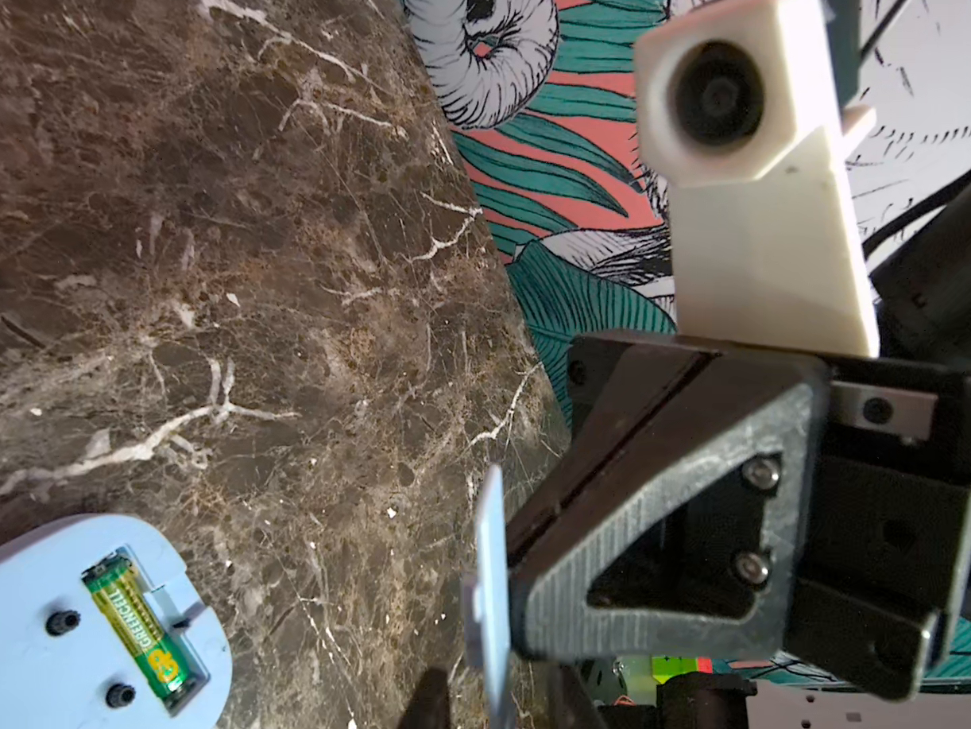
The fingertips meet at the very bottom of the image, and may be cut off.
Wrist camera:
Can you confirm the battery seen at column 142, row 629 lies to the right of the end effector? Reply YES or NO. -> NO
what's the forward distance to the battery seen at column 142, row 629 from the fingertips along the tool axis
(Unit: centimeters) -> 7.0 cm in the pointing direction.
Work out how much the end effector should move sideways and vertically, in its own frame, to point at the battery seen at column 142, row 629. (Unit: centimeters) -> It's 12.3 cm to the left and 6.6 cm down in the gripper's frame.
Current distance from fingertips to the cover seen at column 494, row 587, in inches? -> About 1.0 in straight-line.
